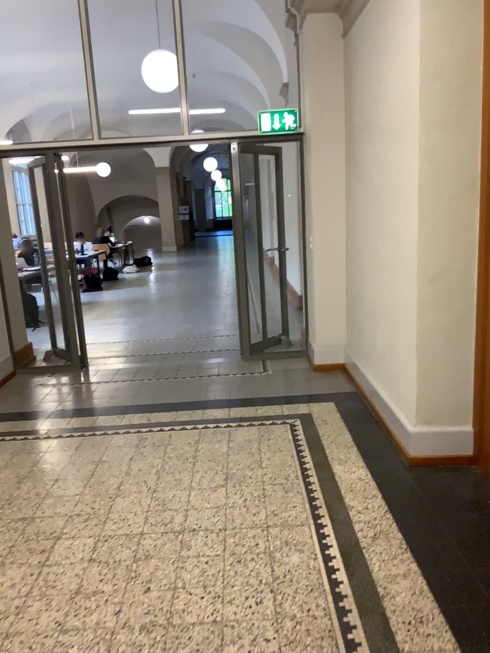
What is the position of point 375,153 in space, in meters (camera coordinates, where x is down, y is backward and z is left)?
(-1.13, -3.72, -0.90)

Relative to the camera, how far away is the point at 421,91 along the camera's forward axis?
2.75 metres

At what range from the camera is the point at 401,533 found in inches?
97.4

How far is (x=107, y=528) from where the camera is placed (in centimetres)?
267

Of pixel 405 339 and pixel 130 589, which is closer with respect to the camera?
pixel 130 589

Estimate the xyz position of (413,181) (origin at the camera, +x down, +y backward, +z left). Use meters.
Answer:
(-0.73, -2.86, -0.89)

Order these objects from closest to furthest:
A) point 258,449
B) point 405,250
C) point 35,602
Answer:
1. point 35,602
2. point 405,250
3. point 258,449

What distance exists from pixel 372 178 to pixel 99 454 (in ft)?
8.61

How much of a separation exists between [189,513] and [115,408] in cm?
173

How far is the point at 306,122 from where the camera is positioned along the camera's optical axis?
4.73 m

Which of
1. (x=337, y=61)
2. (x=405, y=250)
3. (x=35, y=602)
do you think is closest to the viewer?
(x=35, y=602)

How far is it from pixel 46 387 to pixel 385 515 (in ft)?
10.9

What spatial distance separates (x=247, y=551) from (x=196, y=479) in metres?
0.73

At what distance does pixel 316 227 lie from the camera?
15.8ft

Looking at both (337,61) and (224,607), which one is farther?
(337,61)

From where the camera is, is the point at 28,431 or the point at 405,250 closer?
the point at 405,250

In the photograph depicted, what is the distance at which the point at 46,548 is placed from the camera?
2.54m

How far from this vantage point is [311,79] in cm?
464

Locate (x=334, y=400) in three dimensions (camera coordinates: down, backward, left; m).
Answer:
(0.63, -4.22, -0.70)

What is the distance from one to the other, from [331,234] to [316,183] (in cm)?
46

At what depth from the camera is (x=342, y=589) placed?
2.14 meters

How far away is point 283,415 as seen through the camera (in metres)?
3.99

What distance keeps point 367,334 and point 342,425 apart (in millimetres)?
920
